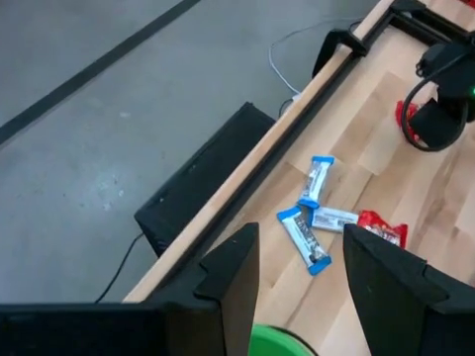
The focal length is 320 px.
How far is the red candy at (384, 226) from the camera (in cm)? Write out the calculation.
True size ~ 6.9 cm
Edges: (360, 214), (406, 237)
Size in the image = sqrt((406 - 360)**2 + (237 - 214)**2) = 51 px
Distance = focal length * true size / size in the image = 320 * 6.9 / 51 = 43.3 cm
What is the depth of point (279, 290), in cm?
41.2
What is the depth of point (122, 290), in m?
1.143
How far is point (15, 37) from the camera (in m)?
1.529
